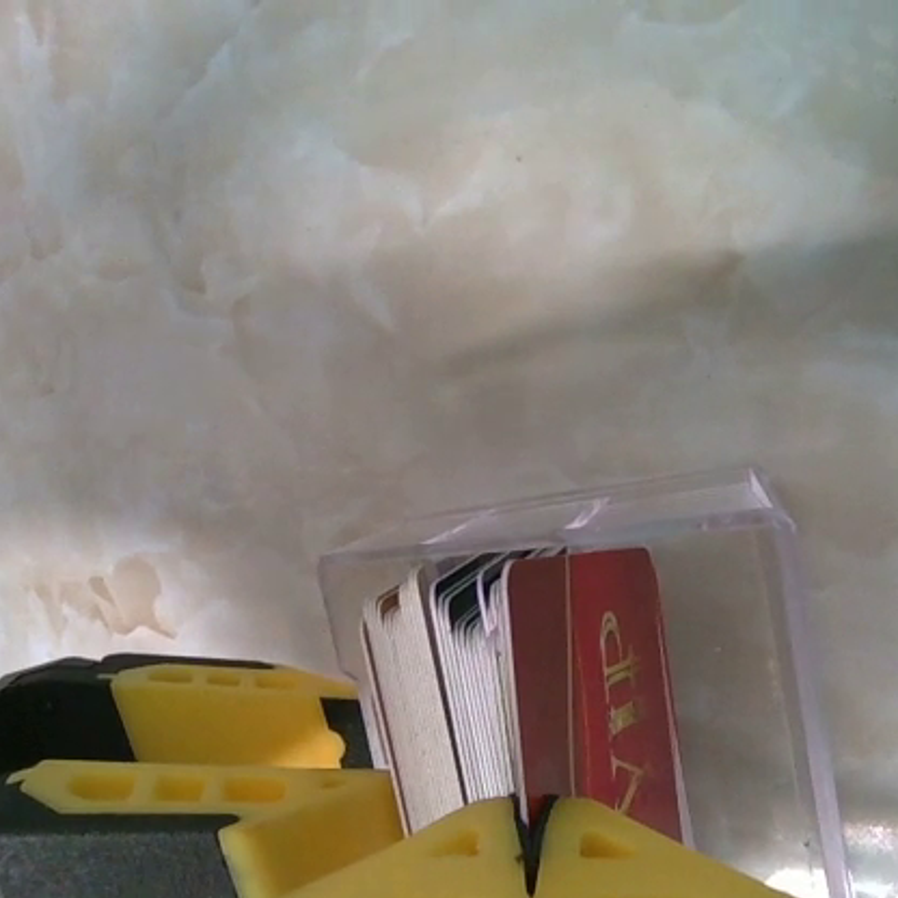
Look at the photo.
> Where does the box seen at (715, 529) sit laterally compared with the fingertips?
37mm right
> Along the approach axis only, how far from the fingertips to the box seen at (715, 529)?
87mm
